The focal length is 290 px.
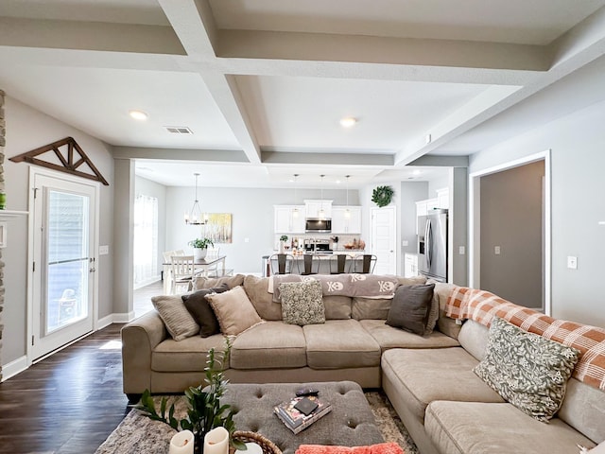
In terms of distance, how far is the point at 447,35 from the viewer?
189cm

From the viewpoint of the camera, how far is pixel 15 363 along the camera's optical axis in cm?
285

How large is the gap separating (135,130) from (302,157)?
2.38 metres

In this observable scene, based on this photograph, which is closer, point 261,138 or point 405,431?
point 405,431

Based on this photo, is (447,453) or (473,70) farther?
(473,70)

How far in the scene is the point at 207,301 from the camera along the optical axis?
104 inches

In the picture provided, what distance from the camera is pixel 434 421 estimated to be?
155 cm

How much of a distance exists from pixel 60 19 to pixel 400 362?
3.24 metres

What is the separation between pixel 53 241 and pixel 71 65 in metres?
2.32

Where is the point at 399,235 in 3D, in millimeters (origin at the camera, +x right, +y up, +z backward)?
(2291, -190, -6781)

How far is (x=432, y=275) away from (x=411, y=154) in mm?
2376

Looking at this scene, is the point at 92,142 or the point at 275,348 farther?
the point at 92,142

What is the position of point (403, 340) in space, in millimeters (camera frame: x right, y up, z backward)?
(874, -989, -2490)

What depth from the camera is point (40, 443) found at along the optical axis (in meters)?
1.94

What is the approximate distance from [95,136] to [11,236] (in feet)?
5.89

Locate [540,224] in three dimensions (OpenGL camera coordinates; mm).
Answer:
(3941, 39, -4754)

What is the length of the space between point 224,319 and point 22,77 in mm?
2707

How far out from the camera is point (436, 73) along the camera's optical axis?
2004 mm

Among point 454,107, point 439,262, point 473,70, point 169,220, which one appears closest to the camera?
point 473,70

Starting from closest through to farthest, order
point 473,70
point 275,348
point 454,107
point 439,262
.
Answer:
point 473,70 → point 275,348 → point 454,107 → point 439,262

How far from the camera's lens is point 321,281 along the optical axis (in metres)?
3.20

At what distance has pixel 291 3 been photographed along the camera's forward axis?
1613 millimetres

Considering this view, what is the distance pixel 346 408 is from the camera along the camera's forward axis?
63.9 inches
